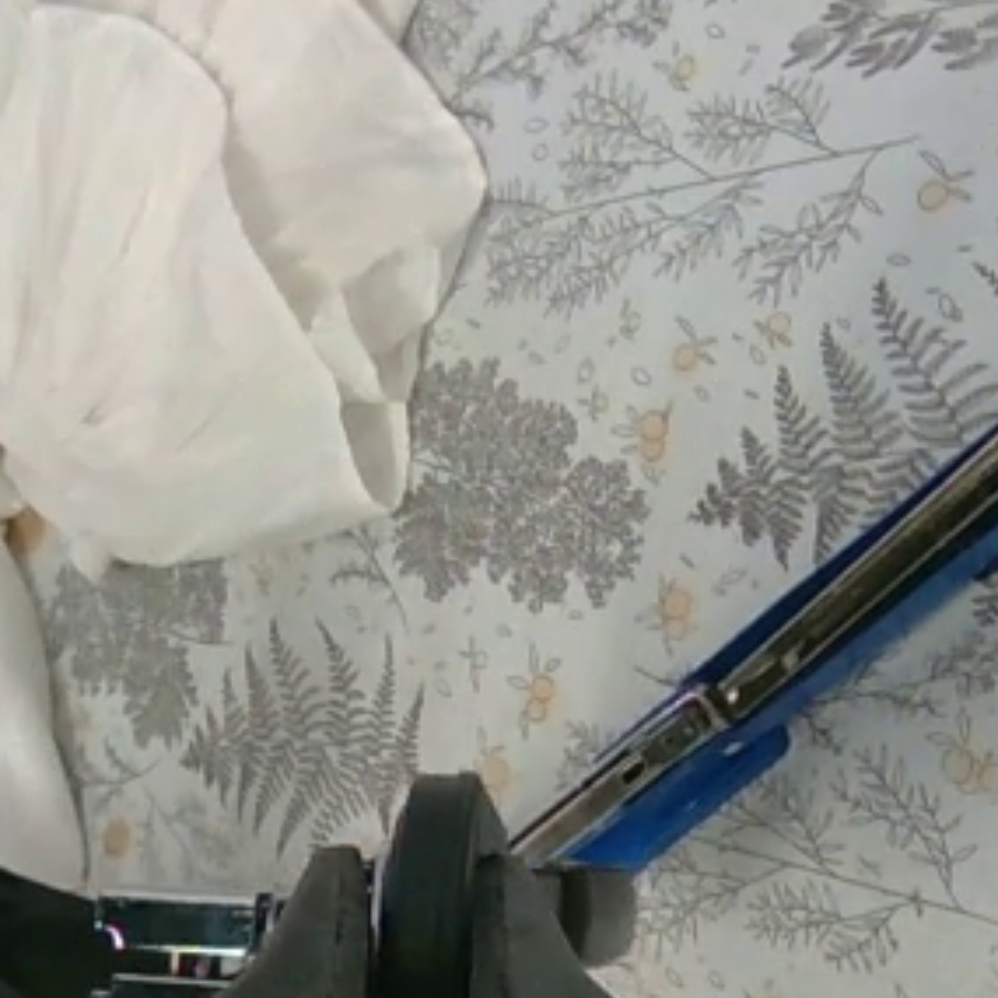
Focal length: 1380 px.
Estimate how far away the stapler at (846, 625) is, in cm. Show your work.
Actual size ≈ 2.7 cm
Edge pixels: (807, 580), (871, 654)
Size in the image = √((871 − 807)² + (654 − 580)²) = 98 px
Depth = focal length × actual size ÷ size in the image = 1380 × 2.7 ÷ 98 = 38.0 cm
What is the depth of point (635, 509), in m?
0.45
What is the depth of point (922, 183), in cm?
38.6
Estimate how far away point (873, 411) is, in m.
0.39
